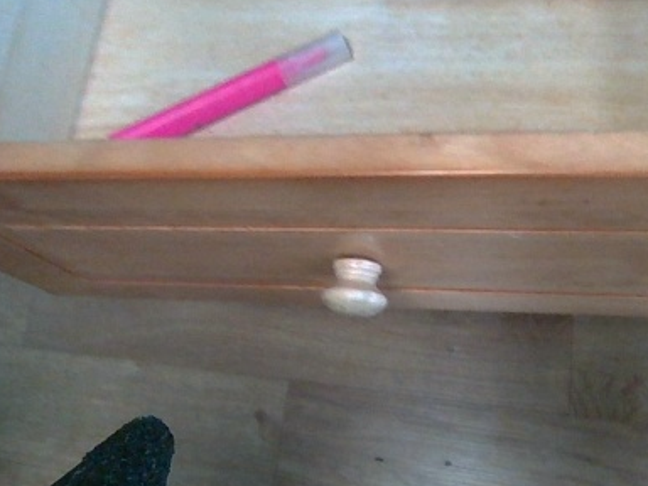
lateral delta fingertips to the drawer @ (616, 100)
(in meters) 0.10m to the right
Is the pink marker @ (218, 102) less than 0.6m from the gripper's fingertips? Yes
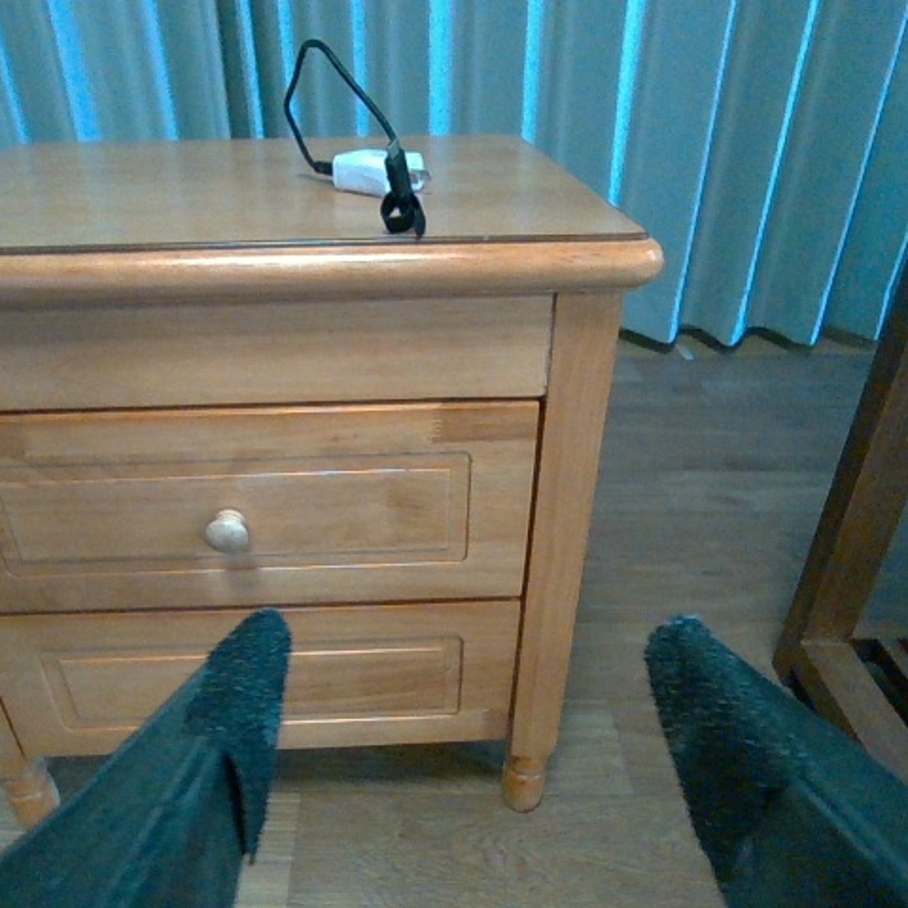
lateral delta fingertips to the drawer @ (57, 511)
(in meters) 0.21m to the left
